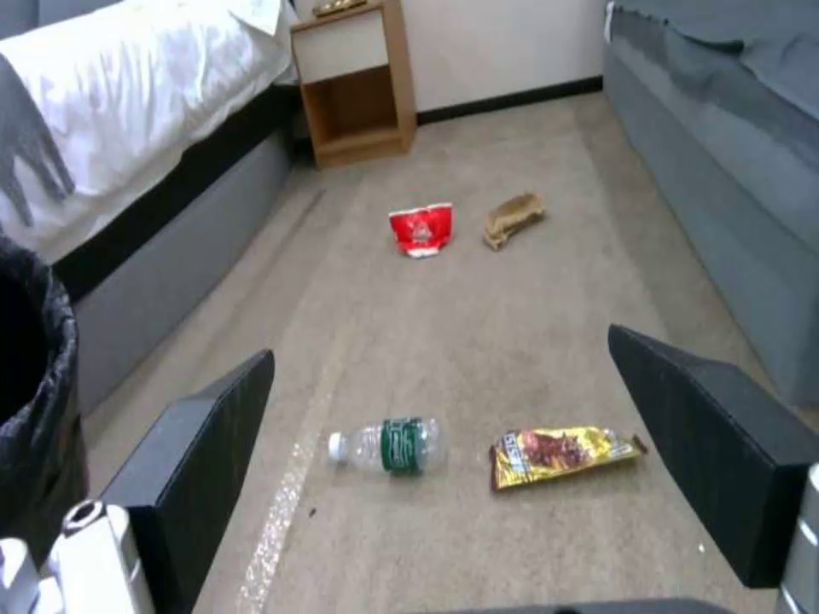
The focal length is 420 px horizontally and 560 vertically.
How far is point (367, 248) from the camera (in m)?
1.205
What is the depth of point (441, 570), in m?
0.521
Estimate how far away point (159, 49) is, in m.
1.044
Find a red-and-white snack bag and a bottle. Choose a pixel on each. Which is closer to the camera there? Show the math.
Red-and-white snack bag: at (422, 228), depth: about 110.0 cm
Bottle: at (408, 444), depth: about 60.6 cm
Comparison: 60.6 < 110.0
Closer to the camera: bottle
